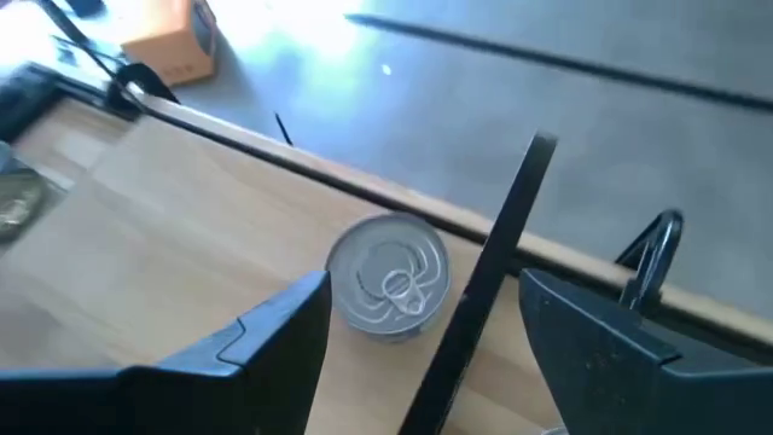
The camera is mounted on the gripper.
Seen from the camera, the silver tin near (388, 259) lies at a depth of 26.7 cm.
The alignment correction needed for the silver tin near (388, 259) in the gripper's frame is 1.5 cm to the left and 6.4 cm down.
